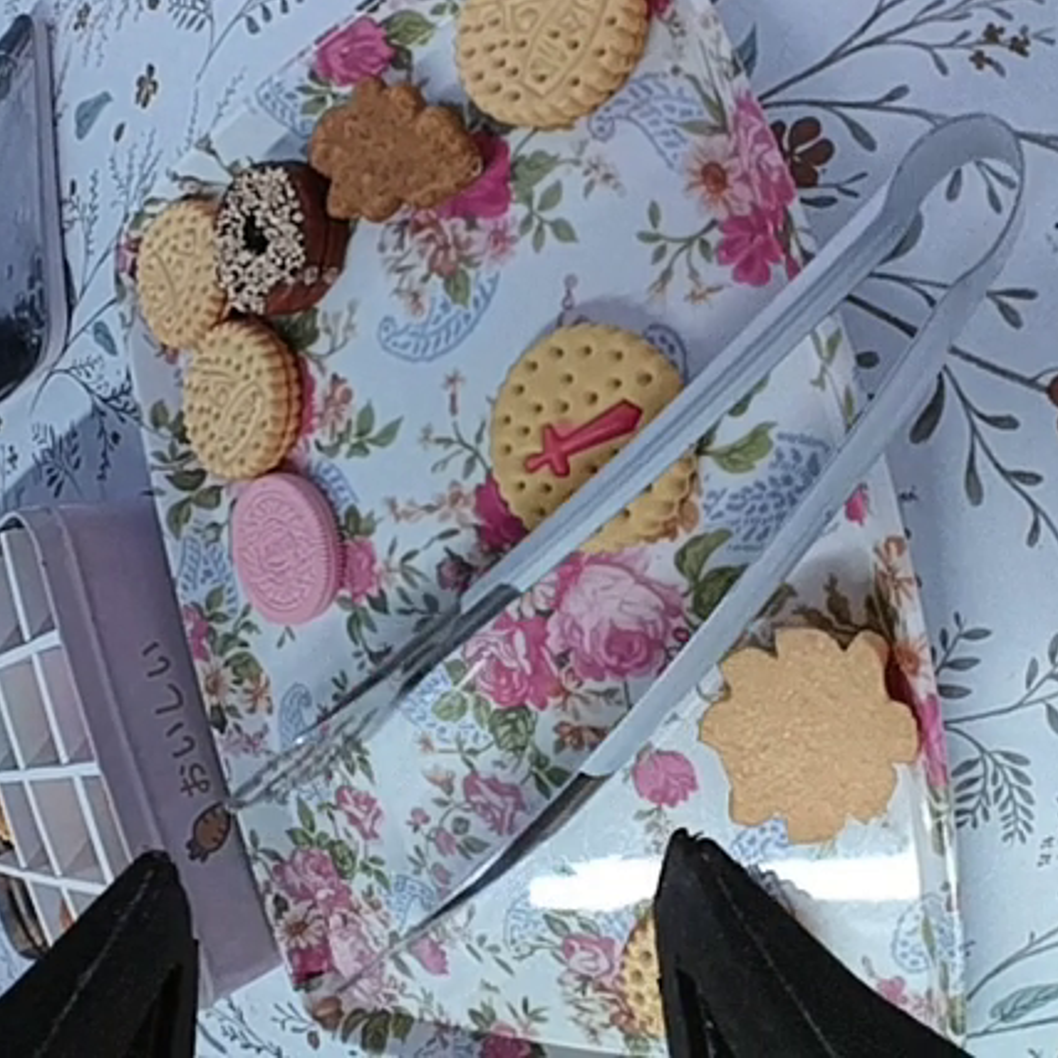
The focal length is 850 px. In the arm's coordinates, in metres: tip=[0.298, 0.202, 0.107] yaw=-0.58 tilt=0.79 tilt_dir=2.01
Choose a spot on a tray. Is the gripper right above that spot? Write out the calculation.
Tray: pixel (613, 613)
Going straight down, the gripper lands at: (698, 698)
Error right in the image ~ -0.026 m
Error up in the image ~ 0.012 m
Image right, in the arm's axes = (cos(yaw), sin(yaw)) = (cos(-0.58), sin(-0.58)) = (0.836, -0.548)
Image up, in the arm's axes = (-sin(yaw), cos(yaw)) = (0.548, 0.836)
Move = error right * image right + error up * image up = -0.026 * (0.836, -0.548) + 0.012 * (0.548, 0.836) = (-0.015, 0.024) m
New position = tip + move = (0.298, 0.202) + (-0.015, 0.024) = (0.283, 0.226) m
Distance to move = sqrt((-0.015)**2 + 0.024**2) = 0.028 m
Lined up (within 0.02 m)? 0.028 >= 0.02, so no
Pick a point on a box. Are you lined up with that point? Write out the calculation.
Box: pixel (87, 687)
Going straight down, the gripper lands at: (698, 698)
Error right in the image ~ -0.173 m
Error up in the image ~ -0.025 m
Image right, in the arm's axes = (cos(yaw), sin(yaw)) = (cos(-0.58), sin(-0.58)) = (0.836, -0.548)
Image up, in the arm's axes = (-sin(yaw), cos(yaw)) = (0.548, 0.836)
Move = error right * image right + error up * image up = -0.173 * (0.836, -0.548) + (-0.025) * (0.548, 0.836) = (-0.158, 0.074) m
New position = tip + move = (0.298, 0.202) + (-0.158, 0.074) = (0.140, 0.276) m
Distance to move = sqrt((-0.158)**2 + 0.074**2) = 0.174 m
Lined up (within 0.02 m)? 0.174 >= 0.02, so no
